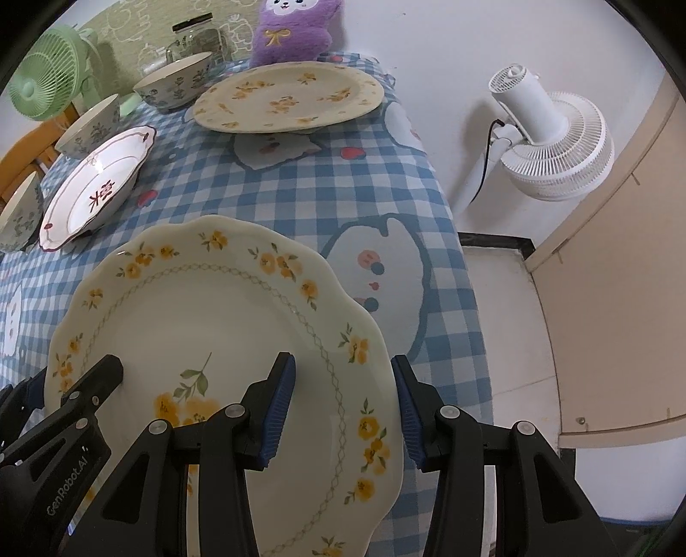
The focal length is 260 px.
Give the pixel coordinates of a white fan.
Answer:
[545, 137]

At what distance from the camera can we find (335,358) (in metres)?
0.12

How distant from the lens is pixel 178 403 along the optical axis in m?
0.12

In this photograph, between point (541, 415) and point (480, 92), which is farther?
point (541, 415)

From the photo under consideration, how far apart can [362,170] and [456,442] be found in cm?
19.8

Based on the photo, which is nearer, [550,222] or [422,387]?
[422,387]

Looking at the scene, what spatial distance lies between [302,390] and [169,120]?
383 millimetres

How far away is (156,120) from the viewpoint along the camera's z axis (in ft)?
0.82

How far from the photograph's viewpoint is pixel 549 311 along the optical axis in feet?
2.97

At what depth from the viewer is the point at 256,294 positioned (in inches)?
5.34

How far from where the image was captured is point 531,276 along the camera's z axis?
3.355 feet

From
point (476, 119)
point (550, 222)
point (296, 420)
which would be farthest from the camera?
point (550, 222)

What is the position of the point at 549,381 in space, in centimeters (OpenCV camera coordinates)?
(89.6, 37.5, 83.2)

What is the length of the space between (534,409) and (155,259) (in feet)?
4.01

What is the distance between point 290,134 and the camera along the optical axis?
21.9cm

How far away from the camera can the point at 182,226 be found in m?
0.13

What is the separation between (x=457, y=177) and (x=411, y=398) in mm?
788

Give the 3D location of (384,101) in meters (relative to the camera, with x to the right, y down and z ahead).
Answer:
(0.050, -0.223, 0.243)
